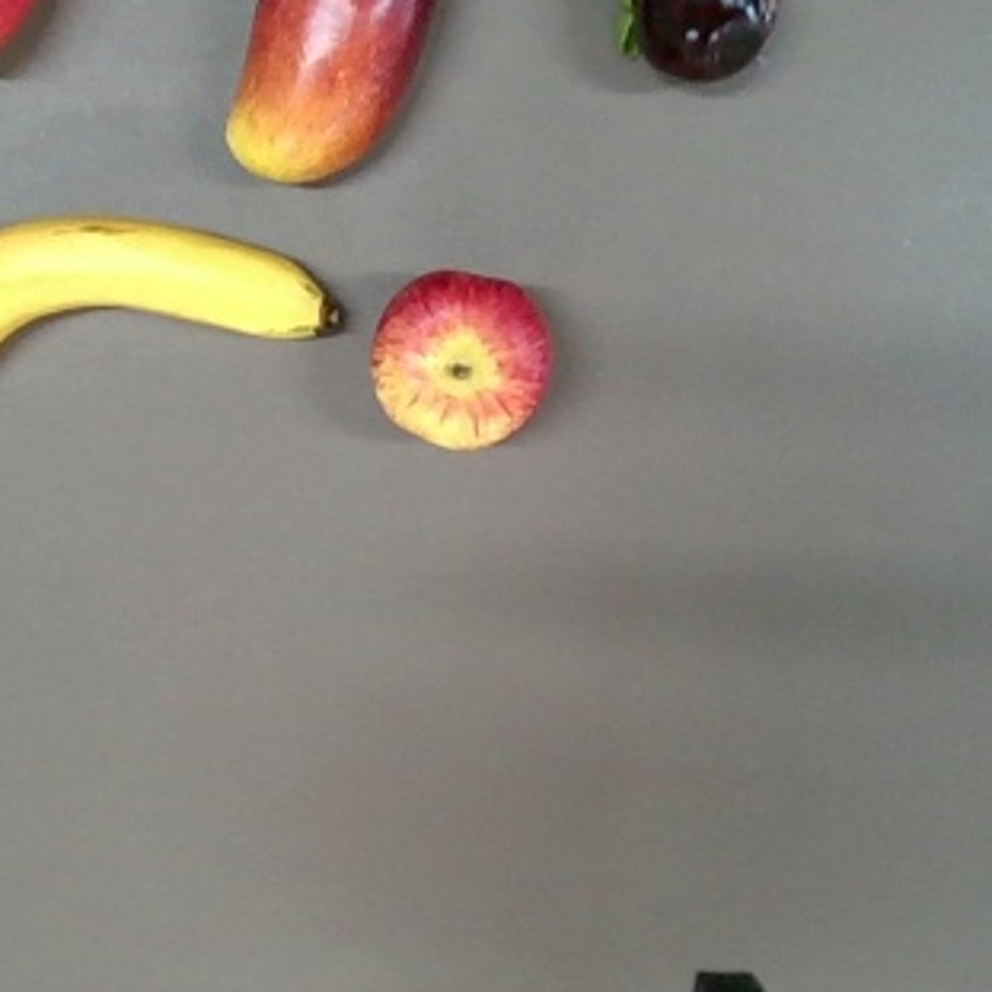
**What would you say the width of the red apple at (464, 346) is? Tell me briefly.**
Just about 2.8 in.

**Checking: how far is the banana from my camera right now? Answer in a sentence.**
The banana sits about 20.3 in away.

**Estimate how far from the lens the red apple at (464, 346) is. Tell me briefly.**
Approximately 19.4 in.

